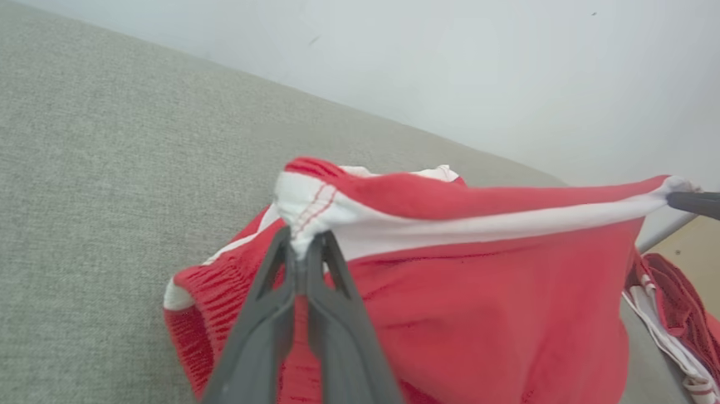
Prompt: Is the spot at pixel (199, 159) less than 40cm from the camera? Yes or no?
Response: Yes

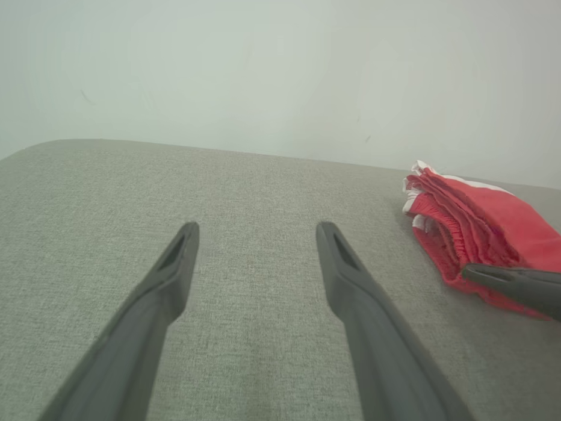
Prompt: Is the spot at pixel (525, 168) less than 40cm from the camera? Yes or no?
Response: No

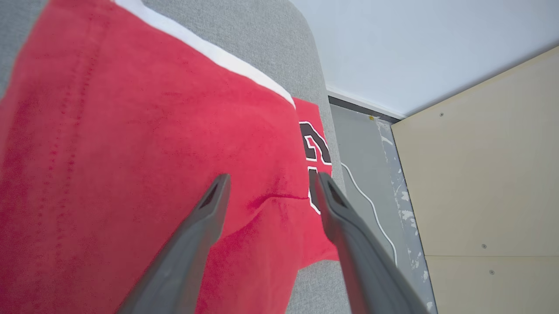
Prompt: Is the spot at pixel (212, 13) less than 50cm from the camera? Yes or no?
Response: Yes

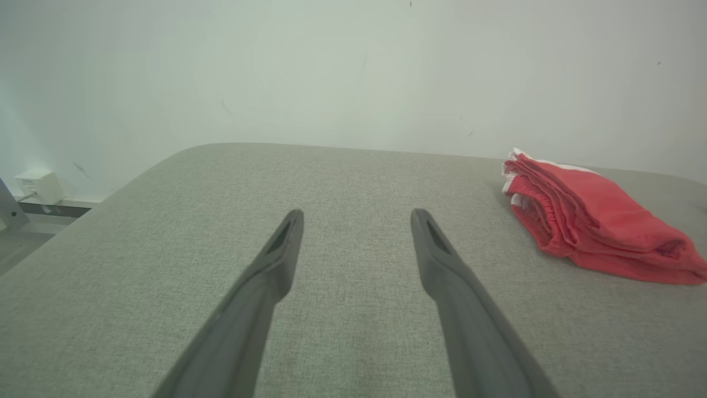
Prompt: Is the spot at pixel (375, 203) less than 70cm from the camera? Yes or no?
Response: Yes

